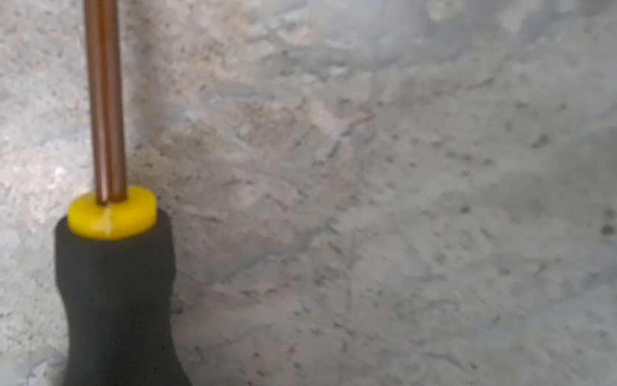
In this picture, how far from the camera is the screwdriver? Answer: 0.074 m
